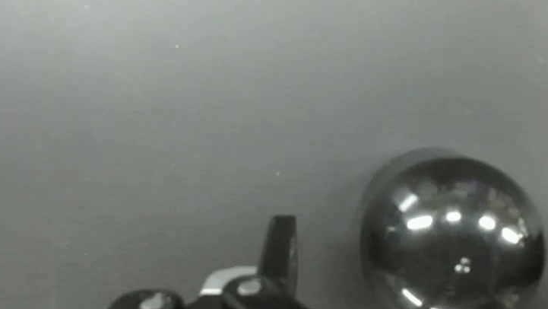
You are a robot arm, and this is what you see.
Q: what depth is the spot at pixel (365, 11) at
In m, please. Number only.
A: 0.187
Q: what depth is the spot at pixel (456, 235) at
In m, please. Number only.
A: 0.140
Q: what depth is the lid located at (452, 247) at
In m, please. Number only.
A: 0.140
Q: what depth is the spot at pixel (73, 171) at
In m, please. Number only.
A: 0.207
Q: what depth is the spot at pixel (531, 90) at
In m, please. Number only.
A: 0.180
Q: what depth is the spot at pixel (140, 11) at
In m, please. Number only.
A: 0.199
